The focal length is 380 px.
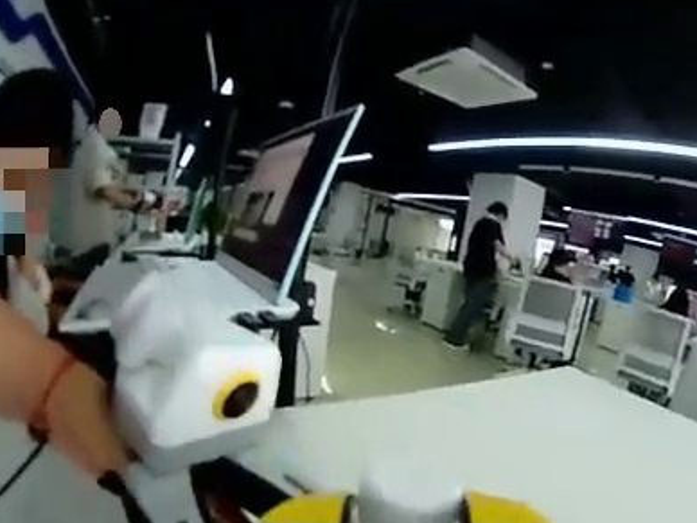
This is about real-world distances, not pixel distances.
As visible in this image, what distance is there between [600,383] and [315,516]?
2.971 ft

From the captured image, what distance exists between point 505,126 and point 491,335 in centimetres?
262.5

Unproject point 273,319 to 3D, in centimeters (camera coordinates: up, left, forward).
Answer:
(-5.9, 7.9, 39.1)

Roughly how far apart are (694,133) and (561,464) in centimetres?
387.7

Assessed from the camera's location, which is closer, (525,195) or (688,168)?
(688,168)

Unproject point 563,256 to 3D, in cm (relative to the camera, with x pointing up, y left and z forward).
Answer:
(9.6, -162.9, 256.9)

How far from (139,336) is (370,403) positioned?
1.432ft

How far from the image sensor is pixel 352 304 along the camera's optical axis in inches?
186.31

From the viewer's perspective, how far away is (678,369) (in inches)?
65.44

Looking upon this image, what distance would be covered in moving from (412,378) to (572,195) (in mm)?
4655

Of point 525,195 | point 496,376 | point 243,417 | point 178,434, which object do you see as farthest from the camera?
point 525,195

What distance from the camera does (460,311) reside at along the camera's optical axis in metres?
3.47

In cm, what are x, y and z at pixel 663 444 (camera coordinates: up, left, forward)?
(-29.0, -53.4, 41.6)

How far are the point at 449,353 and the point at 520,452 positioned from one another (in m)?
3.01

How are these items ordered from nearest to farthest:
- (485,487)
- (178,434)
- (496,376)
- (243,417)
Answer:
(178,434), (243,417), (485,487), (496,376)

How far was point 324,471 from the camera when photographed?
0.34 meters

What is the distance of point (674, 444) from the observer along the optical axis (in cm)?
41.2

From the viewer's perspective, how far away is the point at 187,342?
0.14 metres

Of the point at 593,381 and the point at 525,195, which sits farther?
the point at 525,195

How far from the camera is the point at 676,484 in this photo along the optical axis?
11.82 inches

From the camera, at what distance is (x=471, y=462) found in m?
0.38

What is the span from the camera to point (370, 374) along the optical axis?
2550mm

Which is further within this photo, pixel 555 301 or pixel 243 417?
pixel 555 301
